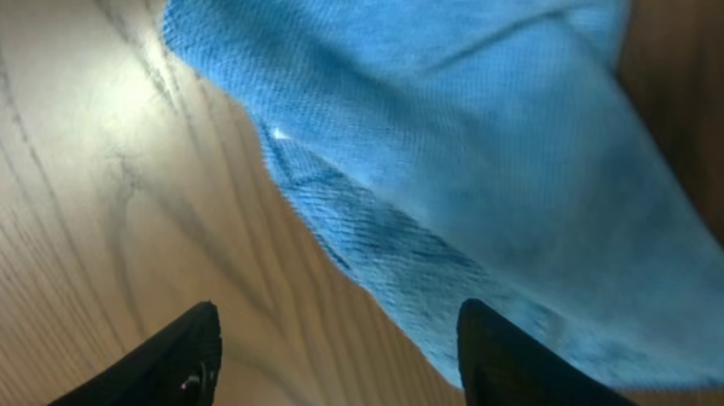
How would you describe where the blue cloth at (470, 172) is, relative to the fingers, on all three gripper axes in centimeters?
5.3 cm right, 1.3 cm up, 6.9 cm forward
